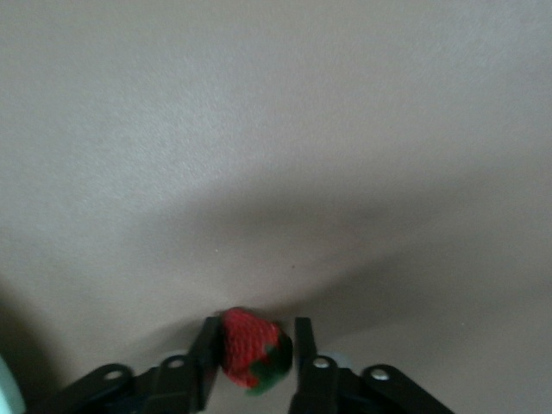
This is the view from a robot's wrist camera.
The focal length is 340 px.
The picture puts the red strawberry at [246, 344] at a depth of 6 inches.
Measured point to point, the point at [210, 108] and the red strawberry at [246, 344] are 4 inches apart.
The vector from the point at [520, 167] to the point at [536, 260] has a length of 2 inches.
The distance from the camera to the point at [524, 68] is 6 inches.
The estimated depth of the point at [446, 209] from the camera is 7 inches.
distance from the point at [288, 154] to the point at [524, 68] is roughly 5 inches
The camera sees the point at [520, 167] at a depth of 7 inches.
